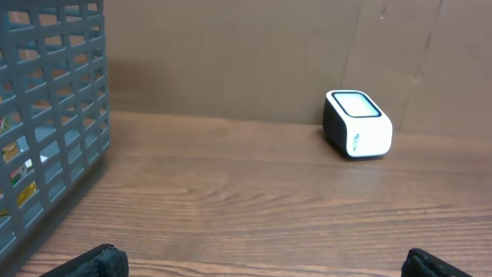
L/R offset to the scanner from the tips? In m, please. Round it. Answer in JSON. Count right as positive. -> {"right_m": 0.16}
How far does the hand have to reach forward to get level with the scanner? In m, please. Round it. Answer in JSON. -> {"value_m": 0.38}
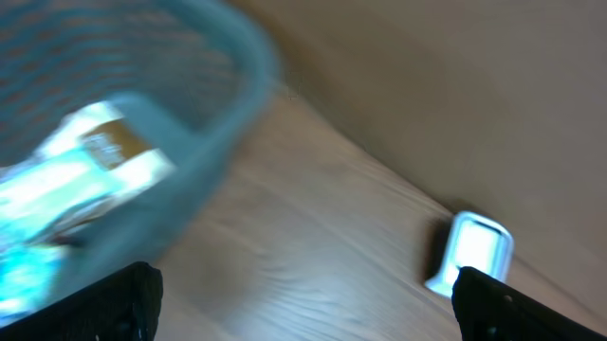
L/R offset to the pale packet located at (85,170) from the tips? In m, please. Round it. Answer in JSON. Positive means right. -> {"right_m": -0.28}
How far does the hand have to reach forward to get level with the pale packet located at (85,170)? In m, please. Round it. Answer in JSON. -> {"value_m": 0.28}
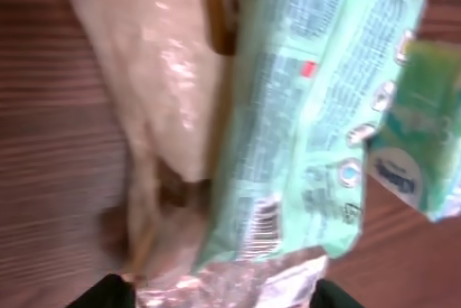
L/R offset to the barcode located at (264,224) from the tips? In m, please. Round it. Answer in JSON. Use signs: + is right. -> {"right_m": 0.02}
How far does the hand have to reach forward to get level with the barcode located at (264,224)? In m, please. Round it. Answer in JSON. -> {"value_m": 0.04}
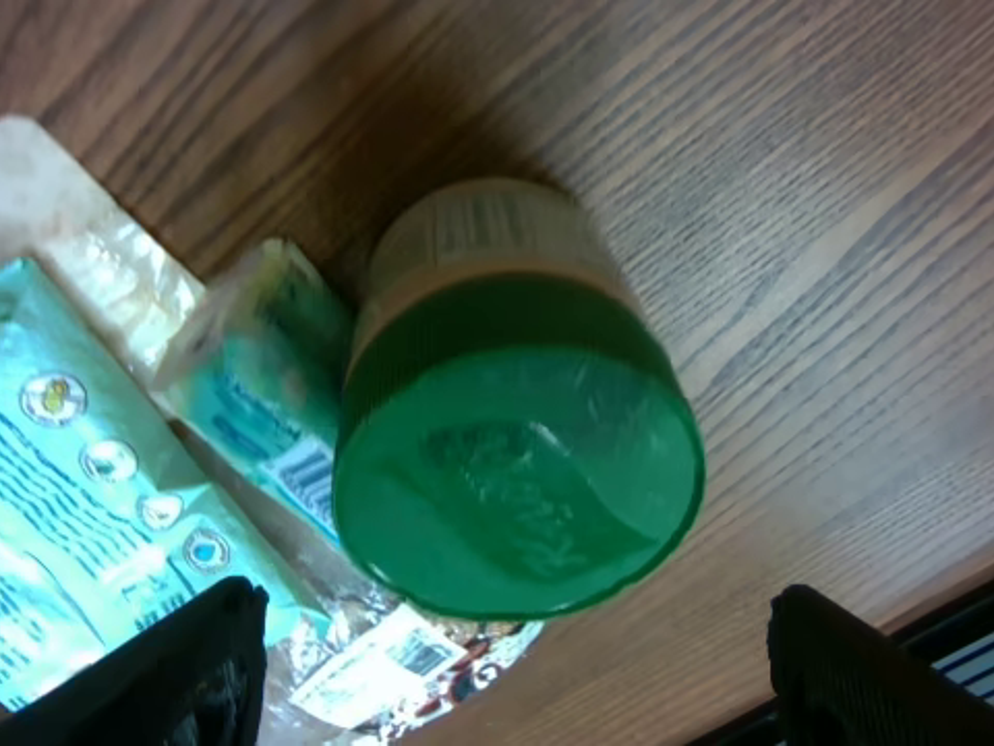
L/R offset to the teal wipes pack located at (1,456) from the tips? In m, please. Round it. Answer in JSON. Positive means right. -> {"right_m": -0.12}
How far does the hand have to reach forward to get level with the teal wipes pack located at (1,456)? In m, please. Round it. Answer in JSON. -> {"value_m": 0.06}
